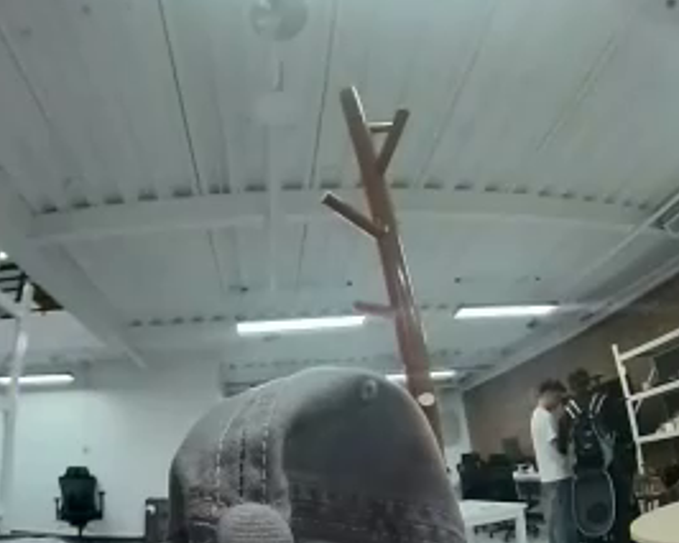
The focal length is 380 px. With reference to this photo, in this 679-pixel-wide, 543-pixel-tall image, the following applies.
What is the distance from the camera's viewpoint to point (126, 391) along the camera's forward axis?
3.90 metres

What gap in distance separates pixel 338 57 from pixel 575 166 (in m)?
1.82

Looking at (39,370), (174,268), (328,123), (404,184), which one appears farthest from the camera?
(39,370)

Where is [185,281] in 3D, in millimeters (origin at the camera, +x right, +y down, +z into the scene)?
(-1338, 59, 3210)

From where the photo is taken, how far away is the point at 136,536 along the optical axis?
3295 mm

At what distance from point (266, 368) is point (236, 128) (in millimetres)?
3089

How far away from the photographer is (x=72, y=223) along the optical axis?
208.3cm

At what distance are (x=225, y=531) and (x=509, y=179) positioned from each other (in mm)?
2911

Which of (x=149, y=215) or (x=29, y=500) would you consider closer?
(x=149, y=215)

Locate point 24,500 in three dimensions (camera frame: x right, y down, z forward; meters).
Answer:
(-3.709, 2.680, 3.065)

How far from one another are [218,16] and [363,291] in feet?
9.13

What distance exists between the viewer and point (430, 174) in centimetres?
252.6

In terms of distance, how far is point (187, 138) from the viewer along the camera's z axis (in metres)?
1.94

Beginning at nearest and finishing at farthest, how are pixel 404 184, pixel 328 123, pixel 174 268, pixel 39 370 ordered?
pixel 328 123 → pixel 404 184 → pixel 174 268 → pixel 39 370

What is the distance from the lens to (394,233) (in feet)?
1.65

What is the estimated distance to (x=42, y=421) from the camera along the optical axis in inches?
137.84

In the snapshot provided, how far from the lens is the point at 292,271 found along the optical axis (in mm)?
3307

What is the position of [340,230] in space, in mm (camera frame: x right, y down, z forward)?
(13, -298, 2887)

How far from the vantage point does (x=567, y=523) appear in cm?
244.5

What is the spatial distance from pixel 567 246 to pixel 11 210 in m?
4.28

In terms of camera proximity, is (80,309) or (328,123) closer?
(328,123)

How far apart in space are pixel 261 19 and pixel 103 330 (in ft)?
10.20

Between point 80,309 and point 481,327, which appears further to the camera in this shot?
point 481,327
